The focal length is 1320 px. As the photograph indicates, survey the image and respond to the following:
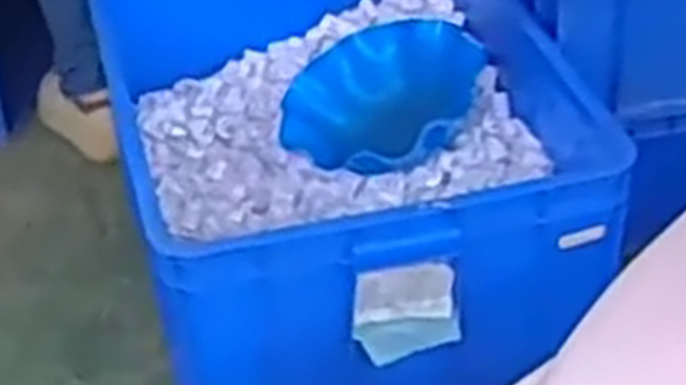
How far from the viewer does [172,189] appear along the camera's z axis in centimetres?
163.5

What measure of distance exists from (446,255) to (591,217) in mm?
154

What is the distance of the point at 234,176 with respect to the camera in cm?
164.9

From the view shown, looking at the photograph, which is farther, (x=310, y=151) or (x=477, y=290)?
(x=310, y=151)

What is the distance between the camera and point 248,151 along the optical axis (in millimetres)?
1669

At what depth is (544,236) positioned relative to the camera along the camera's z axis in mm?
1330

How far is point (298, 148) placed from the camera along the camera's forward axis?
1571mm

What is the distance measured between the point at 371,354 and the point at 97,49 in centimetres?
58.4

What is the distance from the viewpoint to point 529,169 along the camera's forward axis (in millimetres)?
1506

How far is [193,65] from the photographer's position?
1740mm

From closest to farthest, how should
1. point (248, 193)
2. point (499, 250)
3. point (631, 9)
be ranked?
point (499, 250) < point (631, 9) < point (248, 193)

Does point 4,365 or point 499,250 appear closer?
point 499,250

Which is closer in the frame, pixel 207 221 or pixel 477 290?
pixel 477 290

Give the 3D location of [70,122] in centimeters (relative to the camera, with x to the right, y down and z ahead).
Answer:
(-40.9, -10.5, 194.8)

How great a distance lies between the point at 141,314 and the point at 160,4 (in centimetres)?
40.4

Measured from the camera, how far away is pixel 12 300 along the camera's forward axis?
5.581ft

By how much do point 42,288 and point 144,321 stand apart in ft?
0.501

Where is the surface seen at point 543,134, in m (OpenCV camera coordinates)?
(0.232, -0.068, 1.552)

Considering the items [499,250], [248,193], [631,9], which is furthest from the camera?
[248,193]

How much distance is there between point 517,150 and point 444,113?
0.387 ft

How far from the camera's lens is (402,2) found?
5.739ft

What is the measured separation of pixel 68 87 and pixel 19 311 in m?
0.358

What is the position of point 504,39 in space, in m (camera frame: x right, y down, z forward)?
(0.196, -0.187, 1.620)
